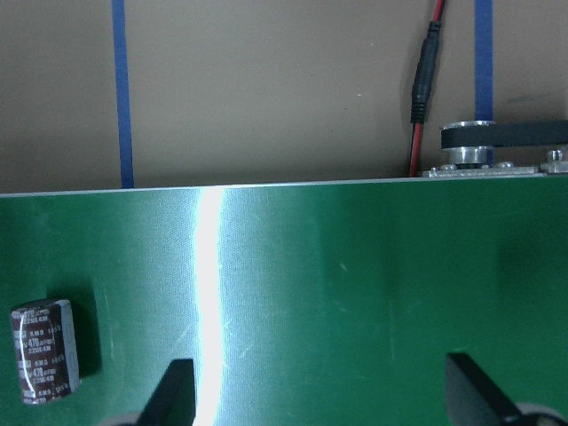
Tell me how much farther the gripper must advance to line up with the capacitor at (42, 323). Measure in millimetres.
62 mm
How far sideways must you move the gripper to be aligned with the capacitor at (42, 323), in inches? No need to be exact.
Left 6 in
